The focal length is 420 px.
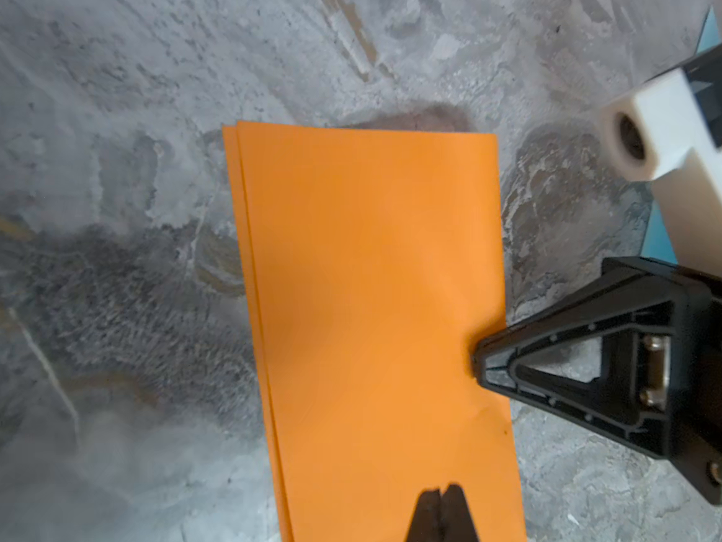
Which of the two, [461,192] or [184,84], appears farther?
[461,192]

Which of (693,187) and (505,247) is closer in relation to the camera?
(693,187)

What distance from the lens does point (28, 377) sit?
0.108 metres

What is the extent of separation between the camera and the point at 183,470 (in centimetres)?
12.2

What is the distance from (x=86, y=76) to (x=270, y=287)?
0.064 meters

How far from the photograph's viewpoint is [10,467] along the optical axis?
107 mm

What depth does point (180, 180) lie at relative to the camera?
0.122 m

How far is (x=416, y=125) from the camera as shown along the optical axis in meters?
0.157

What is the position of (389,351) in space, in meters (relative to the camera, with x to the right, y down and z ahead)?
(0.011, 0.027, 0.150)

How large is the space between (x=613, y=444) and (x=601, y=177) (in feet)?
0.488

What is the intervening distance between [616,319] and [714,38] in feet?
1.094

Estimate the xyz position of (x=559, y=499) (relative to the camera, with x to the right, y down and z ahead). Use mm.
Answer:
(102, 110, 200)

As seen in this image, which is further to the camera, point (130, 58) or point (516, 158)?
point (516, 158)

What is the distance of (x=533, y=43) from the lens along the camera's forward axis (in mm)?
190

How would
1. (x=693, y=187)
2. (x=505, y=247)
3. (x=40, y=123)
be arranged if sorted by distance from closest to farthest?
(x=40, y=123)
(x=693, y=187)
(x=505, y=247)

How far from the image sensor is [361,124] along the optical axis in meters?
0.146

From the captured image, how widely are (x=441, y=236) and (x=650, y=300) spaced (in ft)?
0.265

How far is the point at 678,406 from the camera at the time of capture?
5.34 inches

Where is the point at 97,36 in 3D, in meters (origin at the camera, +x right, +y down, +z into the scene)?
(-0.061, -0.053, 0.113)

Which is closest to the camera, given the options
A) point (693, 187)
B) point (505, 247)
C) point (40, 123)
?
point (40, 123)

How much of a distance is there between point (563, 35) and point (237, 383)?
0.216 metres

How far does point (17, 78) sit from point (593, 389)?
7.75 inches

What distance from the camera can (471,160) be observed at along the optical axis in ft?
0.535
